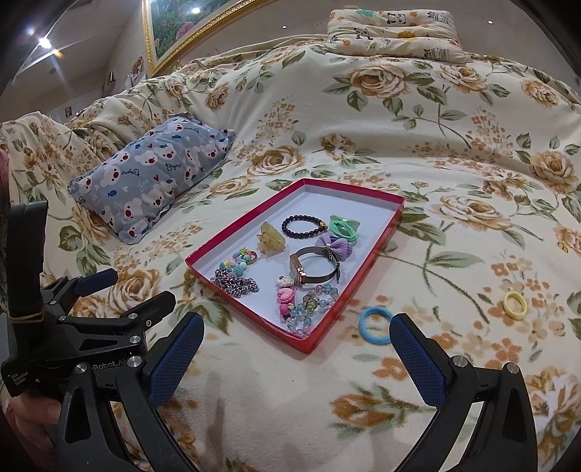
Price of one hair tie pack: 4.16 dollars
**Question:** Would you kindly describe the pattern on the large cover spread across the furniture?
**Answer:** Flowers and green leaves

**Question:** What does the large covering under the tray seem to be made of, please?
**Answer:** It seems to be made of fabric.

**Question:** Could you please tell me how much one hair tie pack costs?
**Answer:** One hair tie pack costs 4.16 dollars.

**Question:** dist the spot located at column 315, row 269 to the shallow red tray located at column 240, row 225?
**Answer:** about 153 millimetres

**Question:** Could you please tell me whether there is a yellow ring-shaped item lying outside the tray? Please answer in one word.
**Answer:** Yes

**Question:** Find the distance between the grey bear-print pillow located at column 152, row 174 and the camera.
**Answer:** about 531 millimetres

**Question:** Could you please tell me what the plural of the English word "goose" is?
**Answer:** The plural of "goose" is "geese".

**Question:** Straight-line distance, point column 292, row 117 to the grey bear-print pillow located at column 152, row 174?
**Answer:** about 451 millimetres

